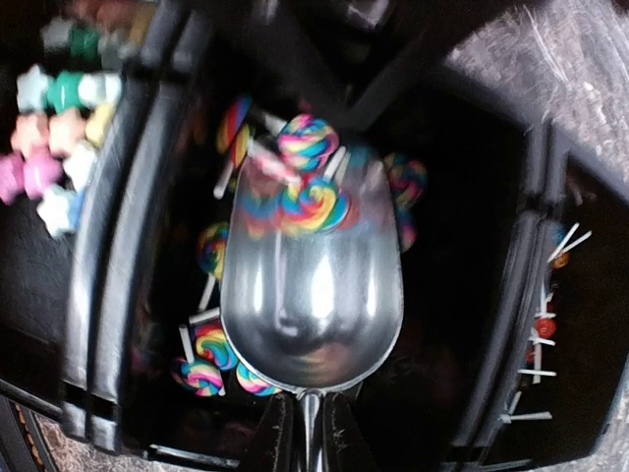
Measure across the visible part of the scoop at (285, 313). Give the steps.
Actual size ~ 5.6 cm
Edges: (222, 319), (402, 302)
Size in pixels = sqrt((402 - 222)**2 + (319 - 302)**2) = 181 px
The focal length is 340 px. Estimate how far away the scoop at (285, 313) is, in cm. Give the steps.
Distance = focal length * actual size / size in pixels = 340 * 5.6 / 181 = 10.5 cm
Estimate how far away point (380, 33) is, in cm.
8.0
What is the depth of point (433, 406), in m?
0.11
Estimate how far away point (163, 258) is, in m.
0.09
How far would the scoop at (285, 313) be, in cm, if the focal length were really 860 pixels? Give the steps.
Distance = focal length * actual size / size in pixels = 860 * 5.6 / 181 = 26.6 cm
